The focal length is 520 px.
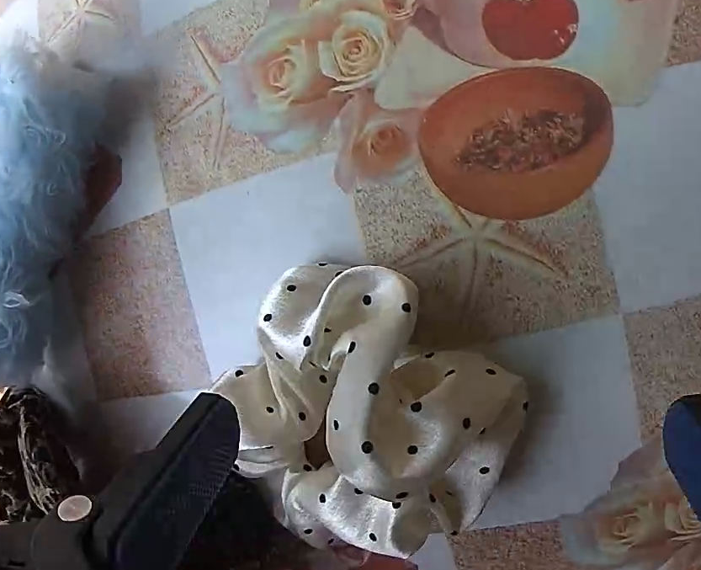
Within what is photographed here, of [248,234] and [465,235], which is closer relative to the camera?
[465,235]

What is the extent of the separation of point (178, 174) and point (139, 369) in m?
0.075

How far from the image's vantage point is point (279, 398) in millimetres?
148

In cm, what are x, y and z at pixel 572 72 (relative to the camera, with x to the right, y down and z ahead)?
(5.8, -5.7, 12.0)

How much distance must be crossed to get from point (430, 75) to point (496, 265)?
0.056m

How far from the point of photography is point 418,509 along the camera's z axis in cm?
13.3

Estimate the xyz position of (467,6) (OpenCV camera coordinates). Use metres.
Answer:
(0.030, -0.077, 0.127)

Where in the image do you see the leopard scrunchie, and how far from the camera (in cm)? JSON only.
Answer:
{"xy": [25, 449], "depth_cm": 15.9}

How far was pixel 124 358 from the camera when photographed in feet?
0.622

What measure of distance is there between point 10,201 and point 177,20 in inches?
3.33

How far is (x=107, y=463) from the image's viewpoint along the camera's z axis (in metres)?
0.206

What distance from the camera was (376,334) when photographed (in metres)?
0.130

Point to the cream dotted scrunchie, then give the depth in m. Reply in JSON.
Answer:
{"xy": [379, 407], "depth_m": 0.127}

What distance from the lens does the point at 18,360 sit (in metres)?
0.174

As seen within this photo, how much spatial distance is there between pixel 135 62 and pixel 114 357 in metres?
0.111

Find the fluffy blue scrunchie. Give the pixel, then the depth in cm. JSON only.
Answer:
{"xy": [17, 213], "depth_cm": 15.2}

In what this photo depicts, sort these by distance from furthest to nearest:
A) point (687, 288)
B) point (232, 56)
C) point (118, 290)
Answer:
1. point (118, 290)
2. point (232, 56)
3. point (687, 288)

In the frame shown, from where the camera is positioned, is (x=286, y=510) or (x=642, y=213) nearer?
(x=642, y=213)

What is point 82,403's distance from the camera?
0.673ft

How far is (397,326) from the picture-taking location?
0.423 feet
